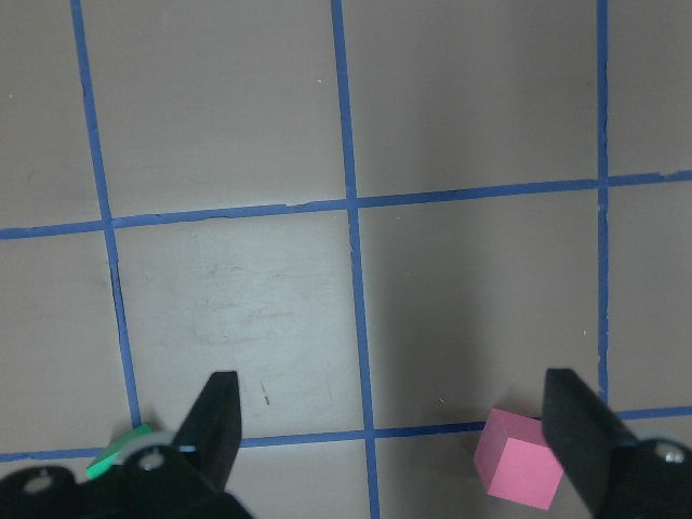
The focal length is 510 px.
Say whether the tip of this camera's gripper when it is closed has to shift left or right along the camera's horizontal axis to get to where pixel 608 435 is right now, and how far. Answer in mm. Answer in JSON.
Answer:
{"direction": "right", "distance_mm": 43}

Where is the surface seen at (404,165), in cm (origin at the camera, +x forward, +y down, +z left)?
(47.2, -8.6, -4.7)

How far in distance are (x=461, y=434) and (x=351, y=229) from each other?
0.236 metres

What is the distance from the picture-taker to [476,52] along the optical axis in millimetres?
455

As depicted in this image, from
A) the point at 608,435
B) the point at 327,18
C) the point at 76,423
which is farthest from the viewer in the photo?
the point at 76,423

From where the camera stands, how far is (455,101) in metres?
0.462

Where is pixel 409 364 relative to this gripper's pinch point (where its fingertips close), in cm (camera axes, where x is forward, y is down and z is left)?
(34.4, 6.8, -4.3)

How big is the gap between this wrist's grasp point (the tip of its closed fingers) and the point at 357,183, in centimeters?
33.4

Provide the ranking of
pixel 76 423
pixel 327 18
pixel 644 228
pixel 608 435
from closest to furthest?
pixel 608 435 → pixel 327 18 → pixel 644 228 → pixel 76 423

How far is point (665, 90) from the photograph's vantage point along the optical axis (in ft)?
1.509

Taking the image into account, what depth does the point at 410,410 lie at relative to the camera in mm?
511

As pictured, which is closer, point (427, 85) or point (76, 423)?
point (427, 85)

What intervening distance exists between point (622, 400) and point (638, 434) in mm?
41

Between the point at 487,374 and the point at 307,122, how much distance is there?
0.301 meters

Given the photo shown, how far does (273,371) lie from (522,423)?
0.819 ft

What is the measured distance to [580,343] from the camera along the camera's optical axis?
0.499 meters

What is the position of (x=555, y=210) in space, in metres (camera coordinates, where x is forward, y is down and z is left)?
(0.478, -0.045, -0.189)

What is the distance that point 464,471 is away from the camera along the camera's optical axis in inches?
20.51

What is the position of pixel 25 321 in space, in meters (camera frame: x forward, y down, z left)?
(0.498, 0.063, 0.325)

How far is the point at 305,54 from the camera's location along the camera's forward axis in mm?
456

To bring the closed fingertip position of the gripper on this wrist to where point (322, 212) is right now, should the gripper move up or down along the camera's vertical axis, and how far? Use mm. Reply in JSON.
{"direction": "up", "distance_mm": 82}

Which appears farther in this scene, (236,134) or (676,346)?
(676,346)

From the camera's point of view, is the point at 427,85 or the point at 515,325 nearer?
the point at 427,85

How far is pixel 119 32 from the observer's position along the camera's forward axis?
45.4cm

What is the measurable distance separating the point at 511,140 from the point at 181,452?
431mm

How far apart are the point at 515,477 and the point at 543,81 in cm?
36.1

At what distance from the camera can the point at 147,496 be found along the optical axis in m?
0.088
